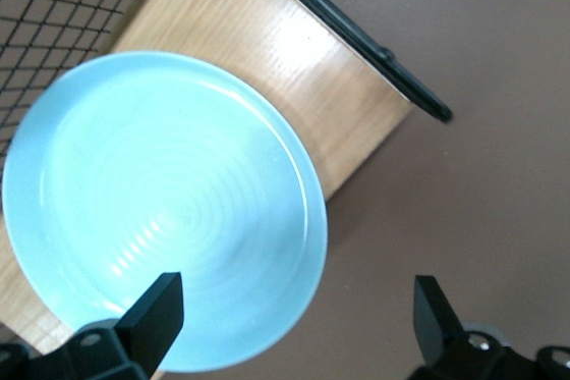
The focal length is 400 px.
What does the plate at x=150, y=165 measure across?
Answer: I'd say 7.3 inches.
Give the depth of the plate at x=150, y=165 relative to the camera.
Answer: The depth is 9.0 inches.
